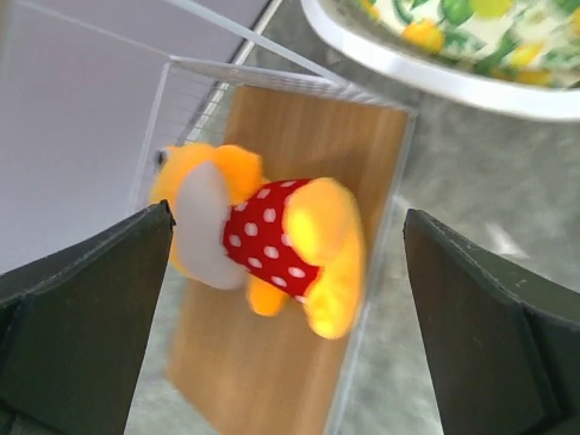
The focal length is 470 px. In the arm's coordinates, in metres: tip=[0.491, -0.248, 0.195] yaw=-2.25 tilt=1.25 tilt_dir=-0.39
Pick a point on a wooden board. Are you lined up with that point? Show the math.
Wooden board: at (261, 377)
Spot straight below the gripper: (486, 251)
Offset right in the picture ≈ -0.182 m
Offset up in the picture ≈ -0.092 m
Picture right, in the arm's axes = (cos(yaw), sin(yaw)) = (cos(-2.25), sin(-2.25)) = (-0.628, -0.778)
Picture up, in the arm's axes = (-sin(yaw), cos(yaw)) = (0.778, -0.628)
Move = offset right × picture right + offset up × picture up = -0.182 × (-0.628, -0.778) + (-0.092) × (0.778, -0.628) = (0.043, 0.199) m
Goal = tip + move = (0.491, -0.248) + (0.043, 0.199) = (0.534, -0.049) m
Distance to move = √(0.043² + 0.199²) = 0.204 m
Lined up (within 0.02 m)? 0.204 ≥ 0.02, so no
